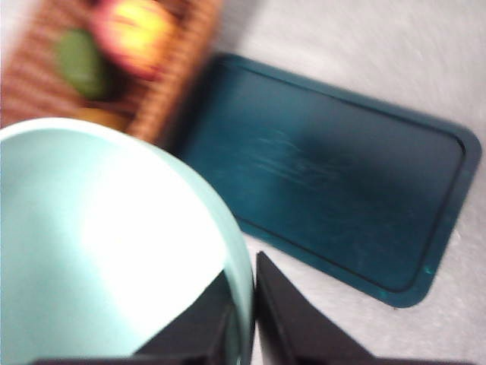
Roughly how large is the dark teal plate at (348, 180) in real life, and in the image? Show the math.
Real span: about 27.2 cm
Opposite edges: (180, 120), (453, 226)
Apparent span = sqrt((453 - 180)^2 + (226 - 120)^2) = 293 px
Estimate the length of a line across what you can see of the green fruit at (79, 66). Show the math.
Real span: about 4.4 cm
Opposite edges: (63, 76), (101, 55)
Apparent span = sqrt((101 - 63)^2 + (76 - 55)^2) = 43 px
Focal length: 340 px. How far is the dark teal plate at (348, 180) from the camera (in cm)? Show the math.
Distance = focal length * real span / apparent span = 340 * 27.2 / 293 = 31.6 cm
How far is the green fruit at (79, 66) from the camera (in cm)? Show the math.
Distance = focal length * real span / apparent span = 340 * 4.4 / 43 = 34.8 cm
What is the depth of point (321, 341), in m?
0.070
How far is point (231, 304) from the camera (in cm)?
8.7
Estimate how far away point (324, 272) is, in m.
0.297
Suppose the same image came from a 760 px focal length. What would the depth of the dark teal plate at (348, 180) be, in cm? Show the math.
Distance = focal length * real span / apparent span = 760 * 27.2 / 293 = 70.6 cm
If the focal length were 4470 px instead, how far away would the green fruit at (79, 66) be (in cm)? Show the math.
Distance = focal length * real span / apparent span = 4470 * 4.4 / 43 = 457.4 cm
